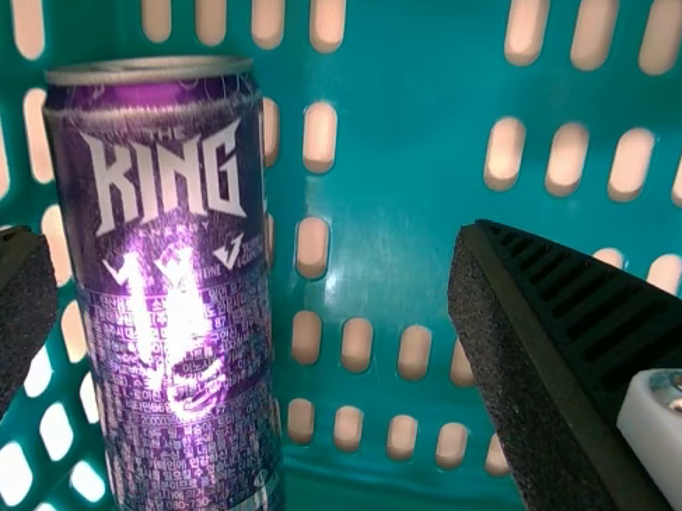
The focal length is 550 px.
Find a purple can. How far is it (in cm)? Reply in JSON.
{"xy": [179, 300], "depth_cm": 13.4}
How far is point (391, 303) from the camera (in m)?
0.182
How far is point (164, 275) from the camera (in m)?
0.131
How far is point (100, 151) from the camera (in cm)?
12.1
